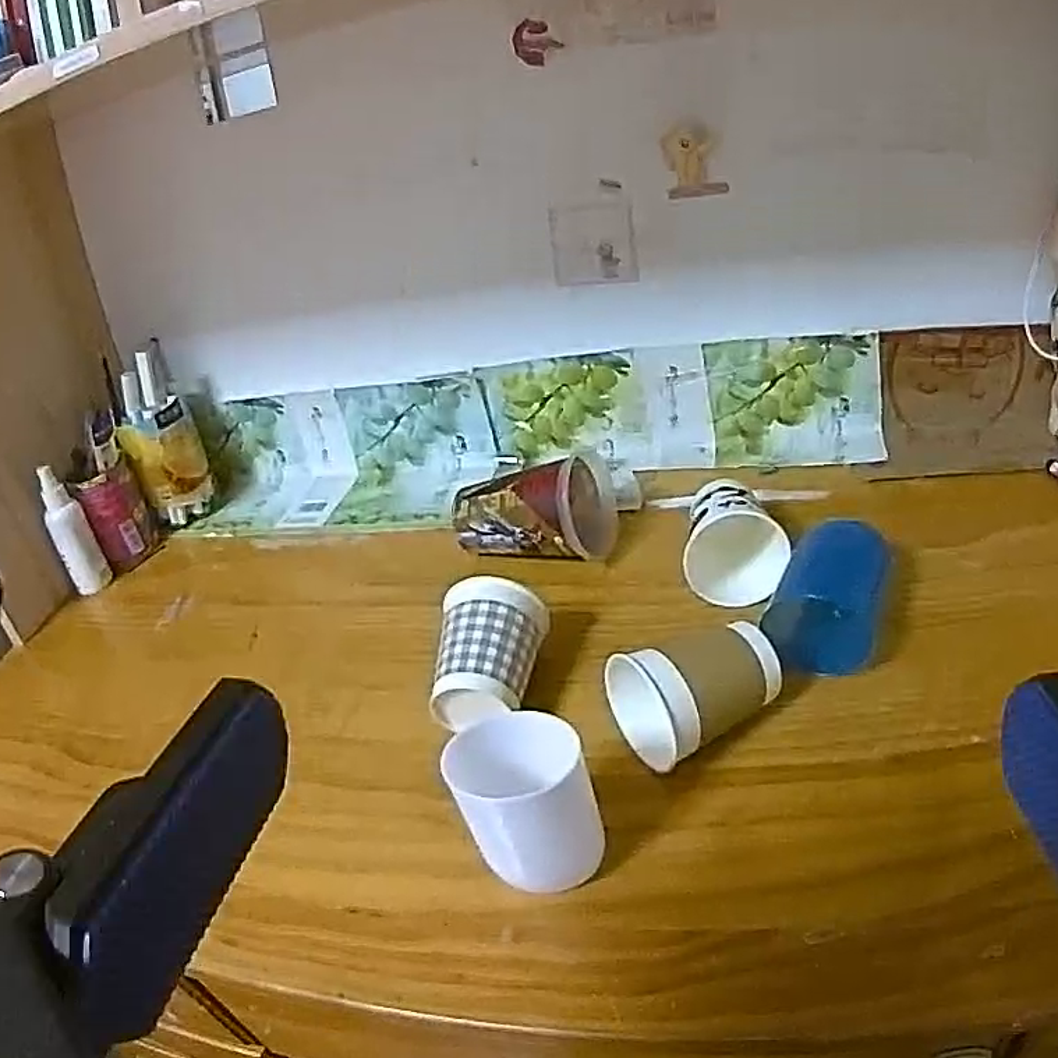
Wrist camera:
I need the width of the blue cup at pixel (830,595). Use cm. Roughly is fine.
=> 7 cm
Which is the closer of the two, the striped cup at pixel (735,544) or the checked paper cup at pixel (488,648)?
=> the checked paper cup
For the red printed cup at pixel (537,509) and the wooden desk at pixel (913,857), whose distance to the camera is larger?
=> the red printed cup
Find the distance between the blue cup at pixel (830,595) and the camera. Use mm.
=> 489 mm
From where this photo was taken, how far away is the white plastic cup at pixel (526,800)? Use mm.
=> 357 mm
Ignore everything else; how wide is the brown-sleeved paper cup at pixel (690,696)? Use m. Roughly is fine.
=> 0.06 m
